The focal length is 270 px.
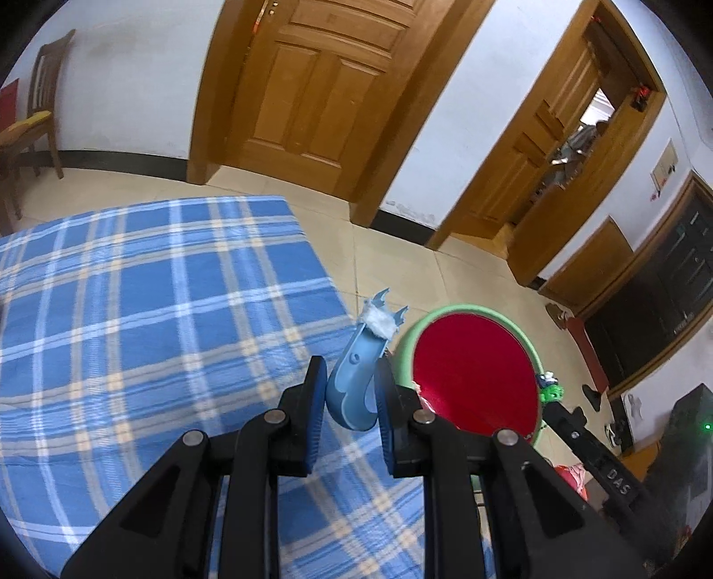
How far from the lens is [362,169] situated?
53.47 inches

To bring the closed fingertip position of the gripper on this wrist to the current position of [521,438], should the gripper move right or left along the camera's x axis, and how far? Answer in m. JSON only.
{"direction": "right", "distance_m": 0.050}

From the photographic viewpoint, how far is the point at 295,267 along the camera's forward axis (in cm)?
27.1

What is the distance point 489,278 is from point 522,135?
0.96m

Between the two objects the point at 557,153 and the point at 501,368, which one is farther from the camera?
the point at 557,153

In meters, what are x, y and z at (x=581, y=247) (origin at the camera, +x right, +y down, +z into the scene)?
(1.682, -0.348, 1.480)

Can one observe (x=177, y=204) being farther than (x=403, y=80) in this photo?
No

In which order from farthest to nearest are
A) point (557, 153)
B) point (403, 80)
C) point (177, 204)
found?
point (557, 153)
point (403, 80)
point (177, 204)

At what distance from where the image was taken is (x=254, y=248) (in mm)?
265

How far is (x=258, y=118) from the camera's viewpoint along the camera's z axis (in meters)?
1.12

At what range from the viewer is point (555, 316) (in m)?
1.67

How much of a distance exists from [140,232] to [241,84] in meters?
1.26

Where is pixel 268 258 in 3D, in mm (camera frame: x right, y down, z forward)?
(-86, -37, 265)

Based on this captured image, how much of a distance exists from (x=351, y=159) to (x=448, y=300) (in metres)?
0.88

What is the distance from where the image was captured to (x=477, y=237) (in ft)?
6.36

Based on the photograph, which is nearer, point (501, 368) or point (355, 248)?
point (501, 368)

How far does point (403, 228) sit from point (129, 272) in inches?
53.25

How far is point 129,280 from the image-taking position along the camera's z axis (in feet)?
0.60

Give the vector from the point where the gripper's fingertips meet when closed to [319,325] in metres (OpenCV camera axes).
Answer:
(-0.029, -0.008, 0.106)

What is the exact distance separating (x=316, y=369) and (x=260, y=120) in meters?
1.45

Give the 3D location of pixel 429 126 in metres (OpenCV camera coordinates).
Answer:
(0.328, -0.724, 0.983)

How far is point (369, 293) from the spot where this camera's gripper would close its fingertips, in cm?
98.8

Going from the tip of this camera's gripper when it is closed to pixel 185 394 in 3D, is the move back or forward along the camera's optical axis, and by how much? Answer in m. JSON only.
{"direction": "forward", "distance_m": 0.023}

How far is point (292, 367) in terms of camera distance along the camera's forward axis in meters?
0.20

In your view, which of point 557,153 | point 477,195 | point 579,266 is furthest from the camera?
point 579,266

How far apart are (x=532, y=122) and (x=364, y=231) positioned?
4.130 ft

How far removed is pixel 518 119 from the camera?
90.3cm
